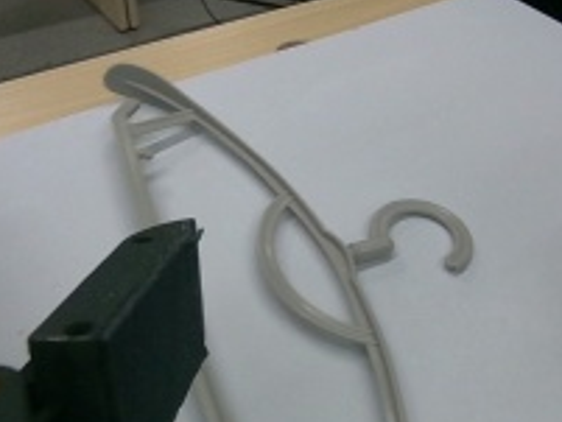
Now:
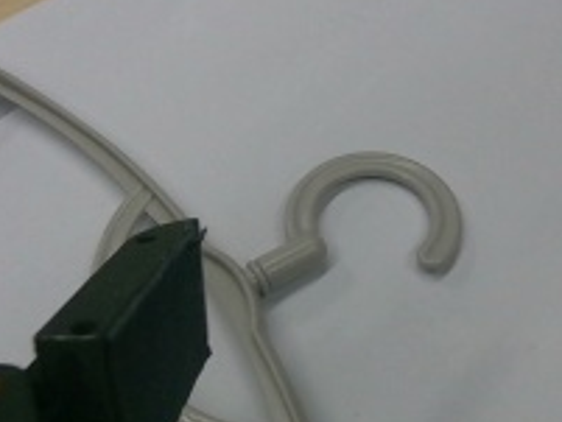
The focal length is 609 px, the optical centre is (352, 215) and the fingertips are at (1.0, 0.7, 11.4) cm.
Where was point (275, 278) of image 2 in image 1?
[362, 255]
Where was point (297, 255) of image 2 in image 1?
[376, 246]
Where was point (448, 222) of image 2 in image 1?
[465, 244]
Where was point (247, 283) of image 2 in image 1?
[349, 254]
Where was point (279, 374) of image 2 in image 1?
[365, 307]
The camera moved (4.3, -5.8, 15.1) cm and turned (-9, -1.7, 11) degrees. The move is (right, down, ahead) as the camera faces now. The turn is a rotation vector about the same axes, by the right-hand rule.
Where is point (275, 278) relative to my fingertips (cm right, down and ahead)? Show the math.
In image 1: (362, 255)
Lens distortion: small
With the camera's turn undone = (362, 255) rotated by (9, 1.7, -11) degrees = (378, 155)
Shift in y = 155 − 278 = -123 px
Pixels from centre = 155 − 215 = -60 px
Depth = (focal length × move down − pixels from centre × move ahead) / shift = (609 × (-5.8) − (-60) × 15.1) / (-123) = (-3532.2 − (-906)) / (-123) = -2626.2 / (-123) = 21.4 cm
Right of the camera = (x − centre x) × depth / focal length = (275 − 352) × 21.4 / 609 = -2.7 cm
Down from the camera = (y − centre y) × depth / focal length = (278 − 215) × 21.4 / 609 = 2.2 cm
Offset = (right, down, depth) − fingertips = (-2.7, 2.2, 21.4) − (1.0, 0.7, 11.4) = (-3.7, 1.5, 10.0) cm
Between the fingers? no
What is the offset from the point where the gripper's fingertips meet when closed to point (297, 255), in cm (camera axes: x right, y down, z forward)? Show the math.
In image 1: (376, 246)
Lens distortion: small
With the camera's turn undone = (376, 246) rotated by (9, 1.7, -11) degrees = (391, 144)
Shift in y = 144 − 255 = -111 px
Pixels from centre = 144 − 215 = -71 px
Depth = (focal length × move down − pixels from centre × move ahead) / shift = (609 × (-5.8) − (-71) × 15.1) / (-111) = (-3532.2 − (-1072.1)) / (-111) = -2460.1 / (-111) = 22.2 cm
Right of the camera = (x − centre x) × depth / focal length = (297 − 352) × 22.2 / 609 = -2.0 cm
Down from the camera = (y − centre y) × depth / focal length = (255 − 215) × 22.2 / 609 = 1.5 cm
Offset = (right, down, depth) − fingertips = (-2.0, 1.5, 22.2) − (1.0, 0.7, 11.4) = (-3.0, 0.8, 10.8) cm
Between the fingers? no
